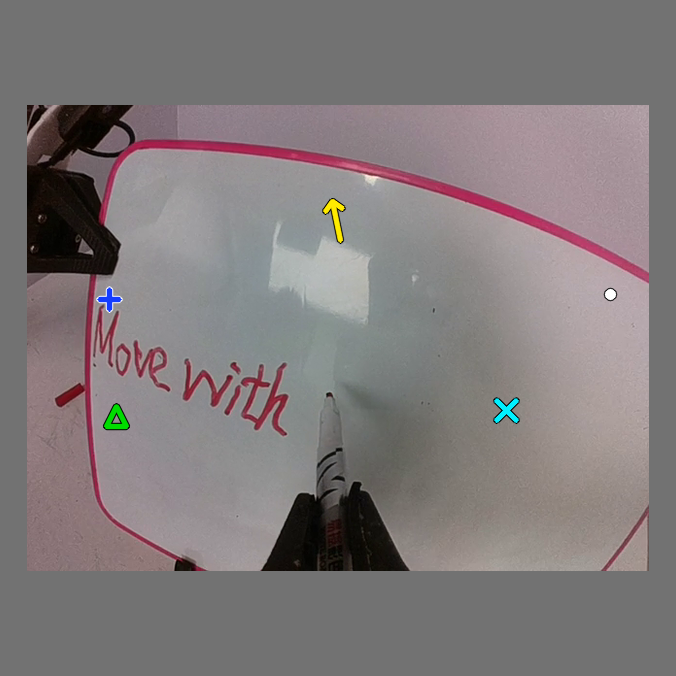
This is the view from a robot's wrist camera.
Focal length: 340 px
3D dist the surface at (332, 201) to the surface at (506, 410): 14.8 cm
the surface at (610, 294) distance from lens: 14.3 cm
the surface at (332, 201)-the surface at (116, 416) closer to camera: the surface at (332, 201)
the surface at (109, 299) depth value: 19.5 cm
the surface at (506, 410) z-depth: 16.8 cm
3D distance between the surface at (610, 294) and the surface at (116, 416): 33.4 cm
